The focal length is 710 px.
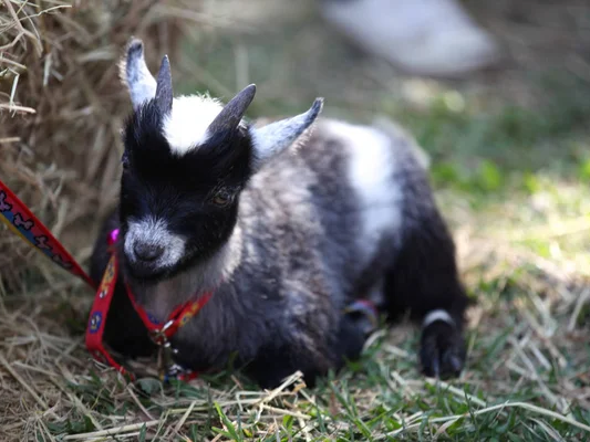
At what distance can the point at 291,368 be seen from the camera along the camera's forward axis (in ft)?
11.6

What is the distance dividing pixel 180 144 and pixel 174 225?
0.34 meters

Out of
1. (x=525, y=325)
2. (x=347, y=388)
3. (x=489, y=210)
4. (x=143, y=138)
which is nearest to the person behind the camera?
(x=143, y=138)

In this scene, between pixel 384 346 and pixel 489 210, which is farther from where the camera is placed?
pixel 489 210

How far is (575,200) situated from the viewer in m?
5.49

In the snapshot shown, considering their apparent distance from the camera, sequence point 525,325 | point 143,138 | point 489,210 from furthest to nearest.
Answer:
point 489,210 > point 525,325 > point 143,138

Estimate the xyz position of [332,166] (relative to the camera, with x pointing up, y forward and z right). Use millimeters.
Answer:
(338, 4358, 232)

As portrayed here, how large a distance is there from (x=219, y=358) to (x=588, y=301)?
2.33 m

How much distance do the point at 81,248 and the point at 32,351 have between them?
104 centimetres

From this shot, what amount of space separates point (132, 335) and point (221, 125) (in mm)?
1247

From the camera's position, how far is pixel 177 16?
4559mm

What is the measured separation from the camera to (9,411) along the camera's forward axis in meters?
3.03

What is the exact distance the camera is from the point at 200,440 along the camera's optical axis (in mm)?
3006

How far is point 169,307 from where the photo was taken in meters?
3.39

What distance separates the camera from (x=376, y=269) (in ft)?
14.7

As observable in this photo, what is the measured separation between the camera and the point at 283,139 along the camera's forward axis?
10.4 feet

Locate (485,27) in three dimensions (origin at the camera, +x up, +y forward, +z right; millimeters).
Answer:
(2358, 8587, 2311)

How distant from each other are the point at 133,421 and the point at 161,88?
1455 millimetres

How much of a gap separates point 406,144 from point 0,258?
2.64 m

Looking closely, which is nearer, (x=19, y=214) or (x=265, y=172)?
(x=19, y=214)

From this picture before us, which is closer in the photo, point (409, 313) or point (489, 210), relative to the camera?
point (409, 313)

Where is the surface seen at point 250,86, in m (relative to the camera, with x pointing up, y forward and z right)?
(0.57, 2.99, -0.19)

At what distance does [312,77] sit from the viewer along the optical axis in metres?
7.53
